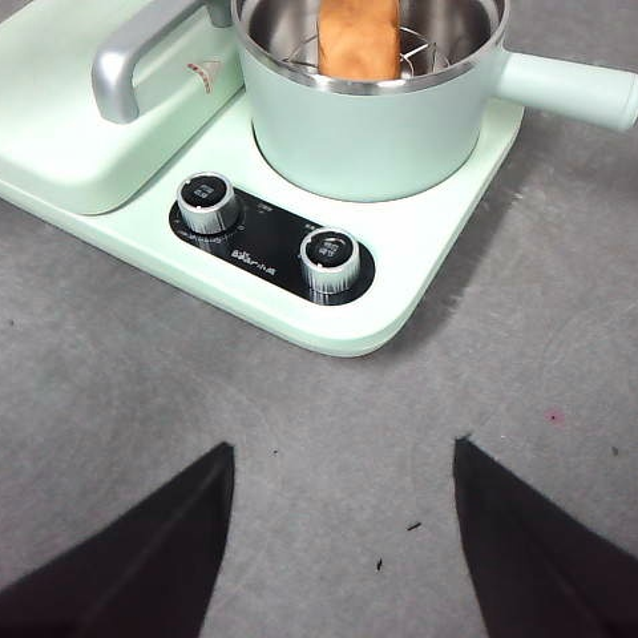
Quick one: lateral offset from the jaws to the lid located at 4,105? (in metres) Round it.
About 0.21 metres to the left, I think.
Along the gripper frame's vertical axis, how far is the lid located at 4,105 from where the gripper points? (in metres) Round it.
It's 0.06 metres up in the gripper's frame.
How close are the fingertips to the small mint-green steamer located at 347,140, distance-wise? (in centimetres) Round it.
25 centimetres.
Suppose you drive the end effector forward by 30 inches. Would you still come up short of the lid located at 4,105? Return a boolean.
false
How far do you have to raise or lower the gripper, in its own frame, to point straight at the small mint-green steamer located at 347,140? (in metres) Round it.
Move 0.04 metres up.
